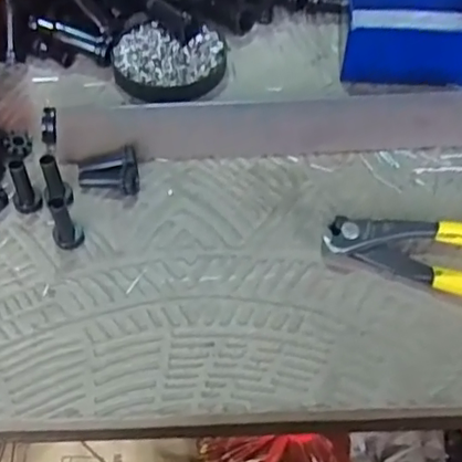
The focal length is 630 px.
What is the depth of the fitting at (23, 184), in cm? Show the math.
Edge pixels: (14, 159), (32, 212)
True size ~ 3.4 cm
Apparent size = sqrt((32 - 14)**2 + (212 - 159)**2) = 56 px
Depth = focal length * true size / apparent size = 630 * 3.4 / 56 = 38.2 cm
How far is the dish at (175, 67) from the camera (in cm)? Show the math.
Edge pixels: (110, 60), (226, 60)
True size ~ 8.5 cm
Apparent size = 226 - 110 = 116 px
Depth = focal length * true size / apparent size = 630 * 8.5 / 116 = 46.2 cm
